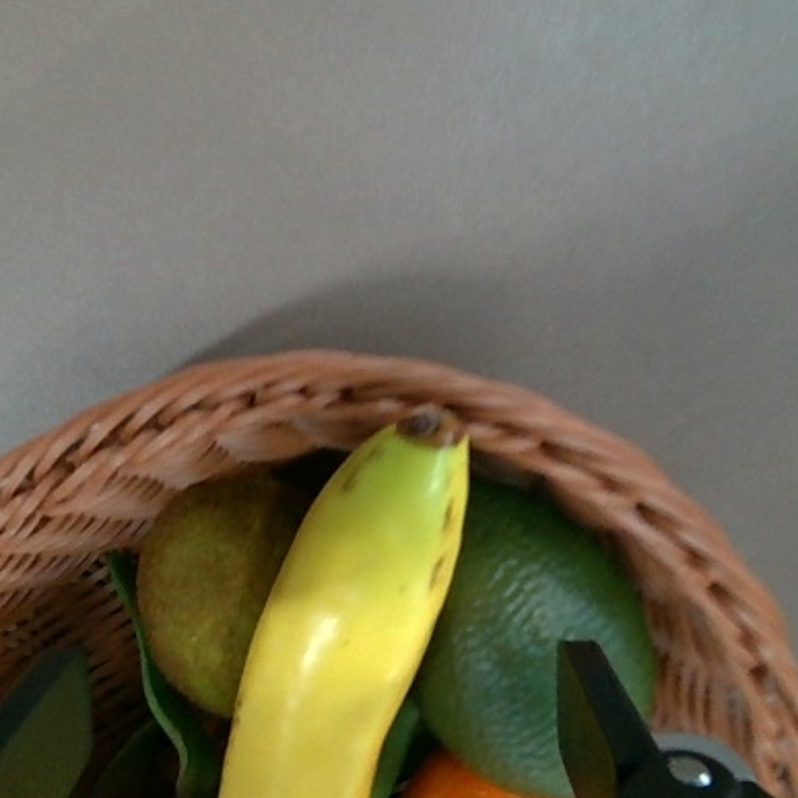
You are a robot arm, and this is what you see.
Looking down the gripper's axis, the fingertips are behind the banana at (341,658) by 0.9 centimeters.
